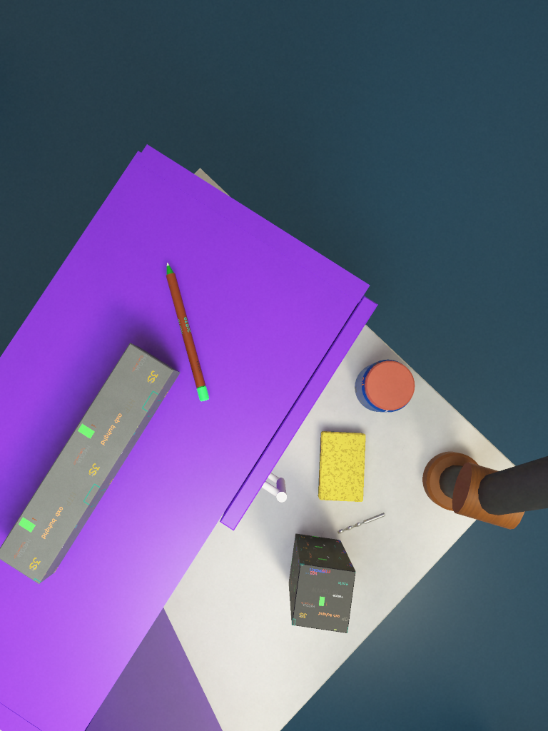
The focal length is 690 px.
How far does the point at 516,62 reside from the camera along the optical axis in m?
1.99

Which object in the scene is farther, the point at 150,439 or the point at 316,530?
the point at 316,530

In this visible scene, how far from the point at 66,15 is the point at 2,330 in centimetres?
92.9

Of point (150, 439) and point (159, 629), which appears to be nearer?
point (150, 439)

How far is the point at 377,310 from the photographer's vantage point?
1.95 m

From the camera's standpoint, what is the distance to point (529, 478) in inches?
26.42

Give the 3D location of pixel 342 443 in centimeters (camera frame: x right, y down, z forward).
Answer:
(10.0, 11.4, 100.8)

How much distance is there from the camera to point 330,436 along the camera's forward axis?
39.70 inches

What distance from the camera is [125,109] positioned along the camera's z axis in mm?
1983

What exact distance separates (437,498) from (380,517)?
90mm

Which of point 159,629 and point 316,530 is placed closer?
point 159,629

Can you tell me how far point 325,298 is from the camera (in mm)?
581

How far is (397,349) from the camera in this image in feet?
6.36

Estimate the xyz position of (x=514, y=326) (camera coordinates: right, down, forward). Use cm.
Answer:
(67.4, -10.9, 194.1)

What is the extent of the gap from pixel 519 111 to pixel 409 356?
30.50 inches

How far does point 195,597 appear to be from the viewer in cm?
102.0

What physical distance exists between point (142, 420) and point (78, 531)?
109 mm
